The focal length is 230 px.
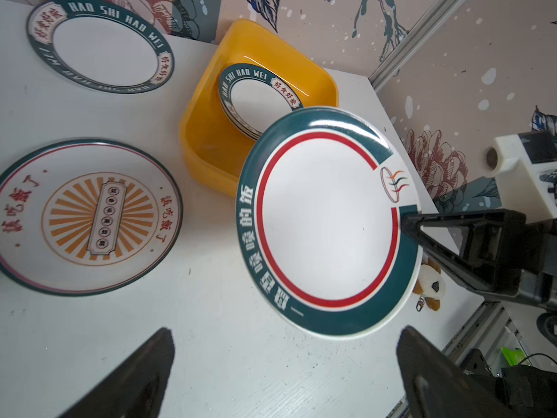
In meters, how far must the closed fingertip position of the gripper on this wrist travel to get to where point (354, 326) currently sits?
0.113

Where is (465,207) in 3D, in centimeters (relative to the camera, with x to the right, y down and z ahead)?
(53.4, -0.4, 65.5)

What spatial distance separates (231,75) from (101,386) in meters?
0.470

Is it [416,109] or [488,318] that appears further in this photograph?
[416,109]

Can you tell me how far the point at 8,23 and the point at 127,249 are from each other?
1.117ft

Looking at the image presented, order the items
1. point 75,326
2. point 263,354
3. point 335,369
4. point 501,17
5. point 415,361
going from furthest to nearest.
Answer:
point 501,17 → point 335,369 → point 263,354 → point 75,326 → point 415,361

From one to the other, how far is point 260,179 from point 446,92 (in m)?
0.734

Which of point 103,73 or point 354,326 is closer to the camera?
point 354,326

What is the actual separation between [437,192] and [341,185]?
659mm

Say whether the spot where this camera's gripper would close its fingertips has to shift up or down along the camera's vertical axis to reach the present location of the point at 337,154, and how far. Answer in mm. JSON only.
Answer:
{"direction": "up", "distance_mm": 97}

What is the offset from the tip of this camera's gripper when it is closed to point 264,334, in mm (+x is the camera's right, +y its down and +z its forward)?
(-21, 111, 230)

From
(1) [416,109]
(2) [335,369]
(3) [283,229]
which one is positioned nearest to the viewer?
(3) [283,229]

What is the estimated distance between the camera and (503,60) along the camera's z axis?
0.536 meters

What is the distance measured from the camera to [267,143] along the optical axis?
182 mm

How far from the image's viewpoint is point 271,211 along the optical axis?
184mm

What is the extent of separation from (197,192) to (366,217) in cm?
24.9

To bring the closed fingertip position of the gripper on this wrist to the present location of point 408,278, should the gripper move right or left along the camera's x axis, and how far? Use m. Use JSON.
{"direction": "right", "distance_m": 0.117}

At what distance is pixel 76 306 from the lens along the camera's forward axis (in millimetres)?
253

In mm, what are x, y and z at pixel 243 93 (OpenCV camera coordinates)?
(-68, -210, 452)

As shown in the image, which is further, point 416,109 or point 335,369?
point 416,109

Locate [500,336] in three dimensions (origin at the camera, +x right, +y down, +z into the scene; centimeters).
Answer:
(54.4, 29.2, 56.6)

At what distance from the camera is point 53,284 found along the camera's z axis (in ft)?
0.795

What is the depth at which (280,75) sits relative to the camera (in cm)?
52.8

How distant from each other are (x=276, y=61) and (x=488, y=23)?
0.533 metres

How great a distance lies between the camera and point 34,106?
0.304 meters

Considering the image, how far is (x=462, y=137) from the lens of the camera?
0.630 m

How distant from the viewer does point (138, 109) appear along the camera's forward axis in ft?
1.194
